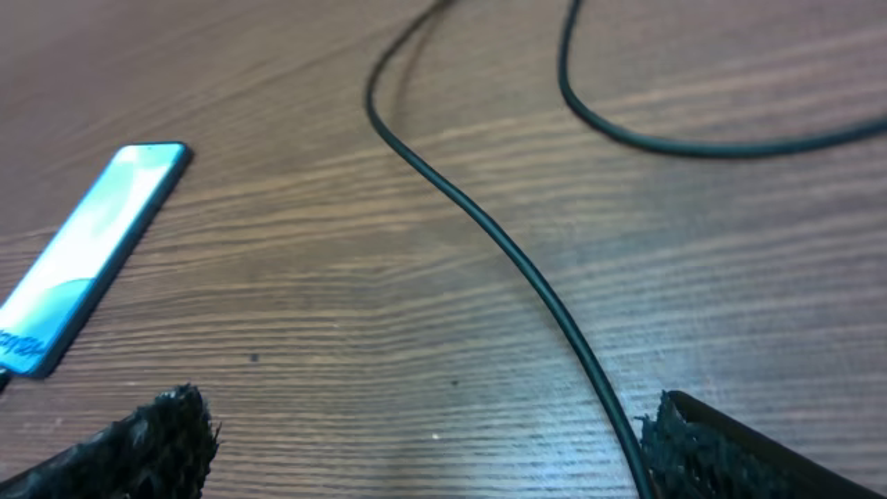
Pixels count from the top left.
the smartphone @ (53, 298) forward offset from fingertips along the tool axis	15 cm
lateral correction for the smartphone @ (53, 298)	Left
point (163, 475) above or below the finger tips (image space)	Below
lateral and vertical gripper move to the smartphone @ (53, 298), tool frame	23 cm to the left, 7 cm down
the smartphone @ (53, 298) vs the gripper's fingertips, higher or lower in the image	Higher
